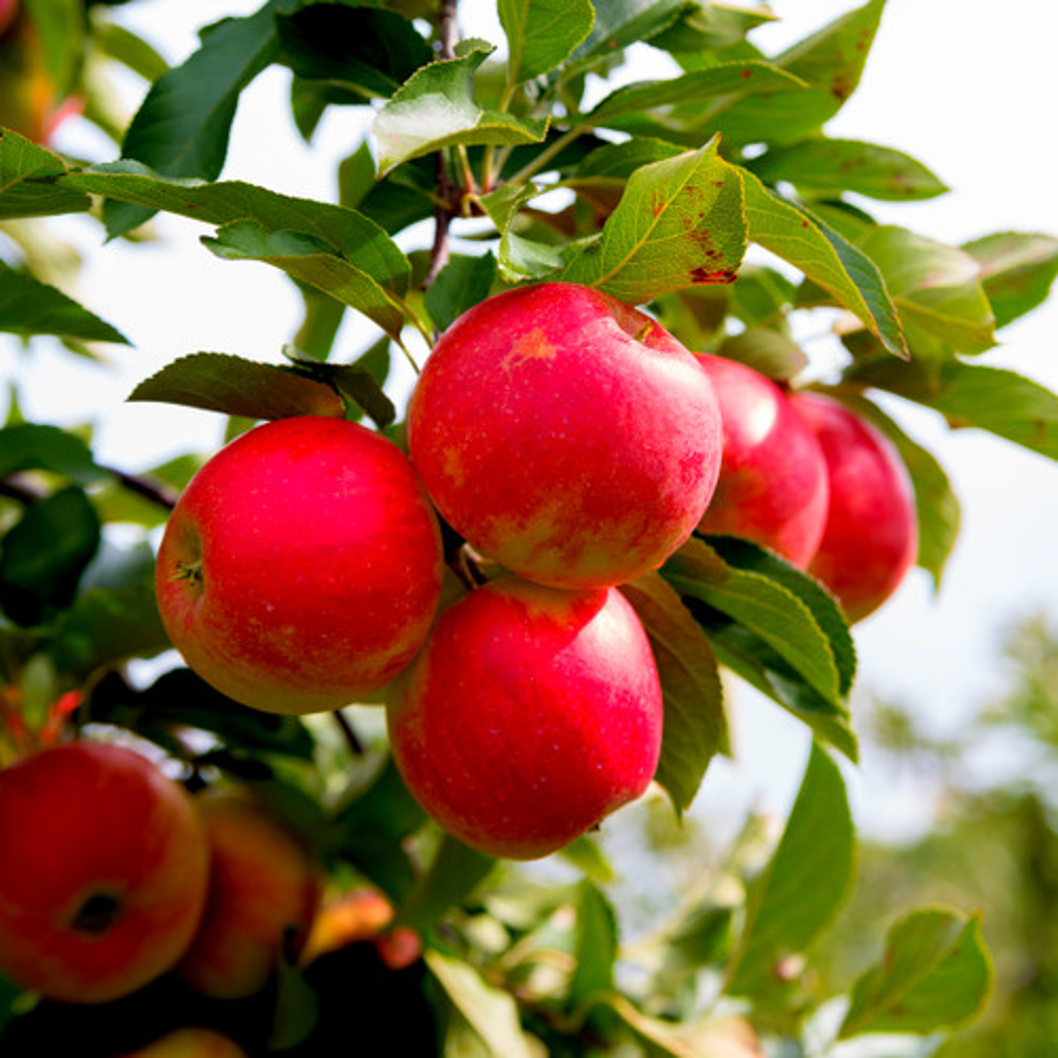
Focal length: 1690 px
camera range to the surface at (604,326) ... 37.3 centimetres
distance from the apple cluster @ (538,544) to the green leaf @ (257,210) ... 9.9 centimetres
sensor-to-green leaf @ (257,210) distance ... 38.2 centimetres
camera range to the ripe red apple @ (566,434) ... 36.4 centimetres
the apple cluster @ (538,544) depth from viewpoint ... 37.3 centimetres
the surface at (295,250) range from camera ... 37.9 centimetres
